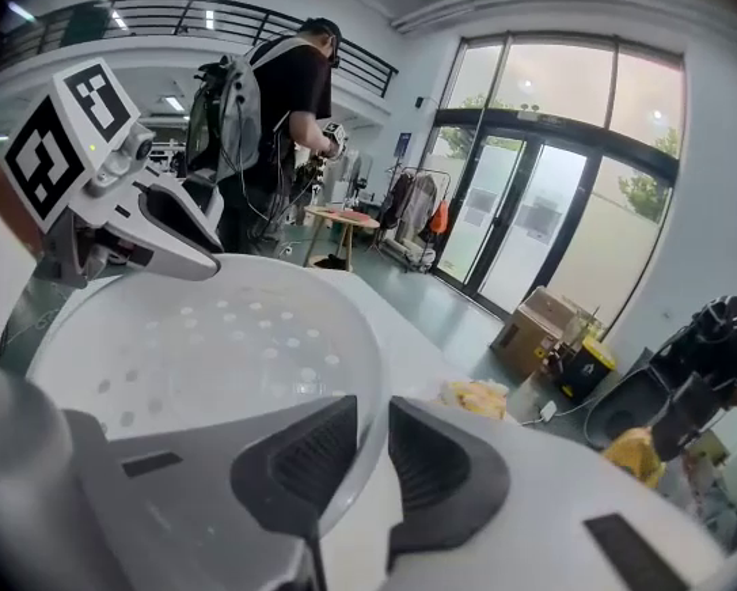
* **the surface at (539,336)-the surface at (482,133) closer to camera:** the surface at (539,336)
* **farther of the surface at (463,247) and the surface at (549,218):** the surface at (463,247)
* **depth of the surface at (383,165):** 3.46 m
* **proximity winner the surface at (477,246) vs the surface at (558,272):** the surface at (558,272)
* **the surface at (383,165)–the surface at (539,336) distance:** 3.67 m
